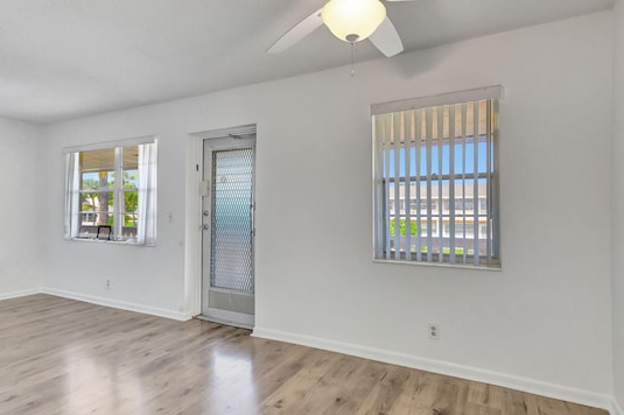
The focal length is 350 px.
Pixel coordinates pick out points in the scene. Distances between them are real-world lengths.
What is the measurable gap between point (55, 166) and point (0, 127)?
0.76 meters

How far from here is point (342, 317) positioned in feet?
9.84

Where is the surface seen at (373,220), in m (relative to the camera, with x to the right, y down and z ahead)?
(0.51, 0.11, 2.87)

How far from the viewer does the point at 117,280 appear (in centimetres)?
443

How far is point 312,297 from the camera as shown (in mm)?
3154

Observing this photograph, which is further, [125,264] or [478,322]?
[125,264]

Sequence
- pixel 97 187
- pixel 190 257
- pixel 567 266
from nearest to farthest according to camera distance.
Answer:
pixel 567 266 < pixel 190 257 < pixel 97 187

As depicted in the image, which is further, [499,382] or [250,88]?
[250,88]

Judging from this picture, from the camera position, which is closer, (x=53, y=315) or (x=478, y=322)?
(x=478, y=322)

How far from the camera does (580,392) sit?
217cm

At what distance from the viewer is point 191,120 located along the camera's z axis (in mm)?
3922

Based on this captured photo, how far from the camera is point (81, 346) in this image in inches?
125

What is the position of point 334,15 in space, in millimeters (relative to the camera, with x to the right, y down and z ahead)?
(101, -856, 1582)

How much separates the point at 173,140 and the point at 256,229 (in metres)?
1.54

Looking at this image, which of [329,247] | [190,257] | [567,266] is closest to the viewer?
[567,266]

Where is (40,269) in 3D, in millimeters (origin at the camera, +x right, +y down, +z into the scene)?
(-3967, 916, 5227)

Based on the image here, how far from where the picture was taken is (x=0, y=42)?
2.67 metres

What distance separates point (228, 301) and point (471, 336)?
251 cm

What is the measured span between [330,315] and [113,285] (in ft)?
9.85

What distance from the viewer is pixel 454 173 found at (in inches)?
101

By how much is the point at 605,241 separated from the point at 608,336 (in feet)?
1.93

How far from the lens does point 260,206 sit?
3.43 metres

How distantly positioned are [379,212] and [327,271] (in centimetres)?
70
